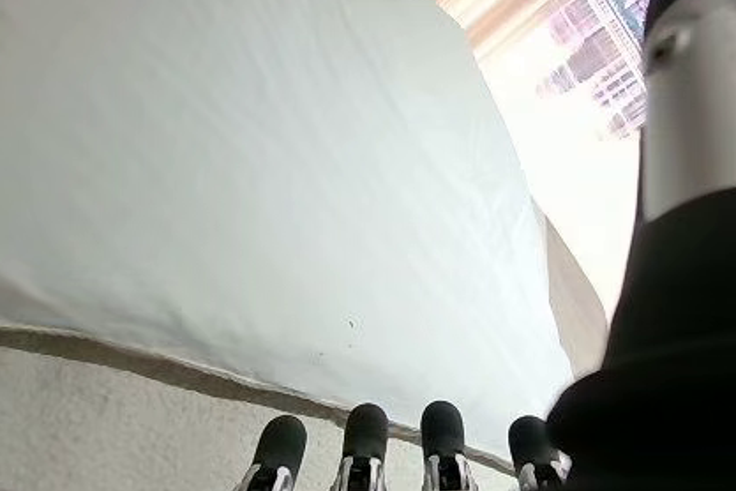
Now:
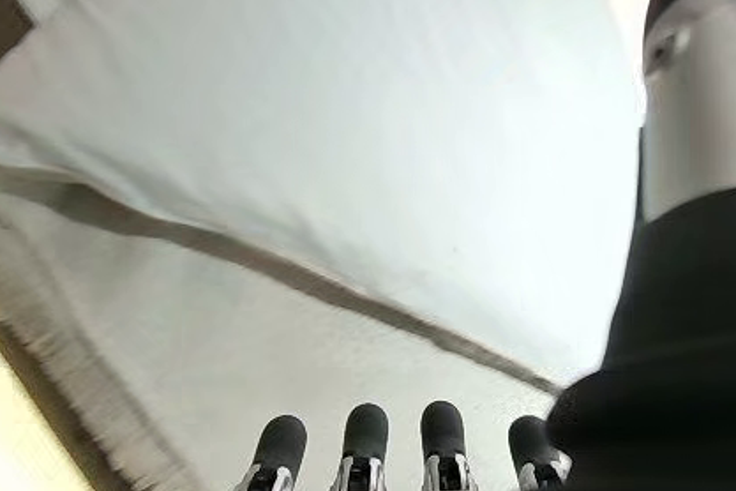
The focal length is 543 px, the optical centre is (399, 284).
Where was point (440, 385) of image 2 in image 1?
hidden
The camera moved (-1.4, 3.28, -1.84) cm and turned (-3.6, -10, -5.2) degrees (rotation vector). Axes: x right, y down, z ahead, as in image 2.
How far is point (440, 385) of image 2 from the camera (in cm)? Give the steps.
Same point in image 1: hidden, so can't triangulate
Depth by eye ≈ 48.0 cm
